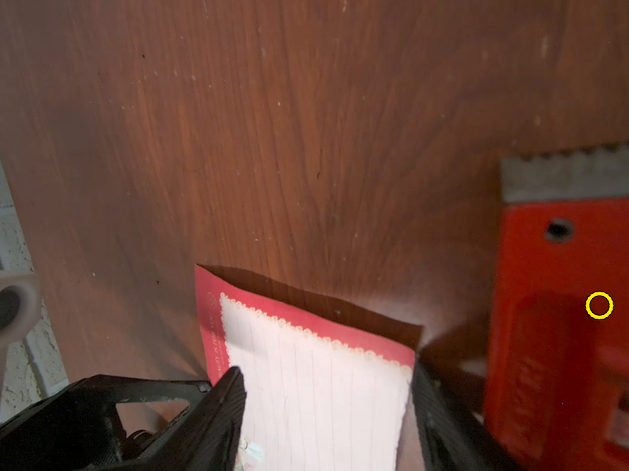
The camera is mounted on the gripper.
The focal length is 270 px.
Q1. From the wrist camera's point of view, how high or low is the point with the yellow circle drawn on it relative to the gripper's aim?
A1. up: 5.1cm

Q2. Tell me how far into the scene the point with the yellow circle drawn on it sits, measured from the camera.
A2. roughly 5.2cm

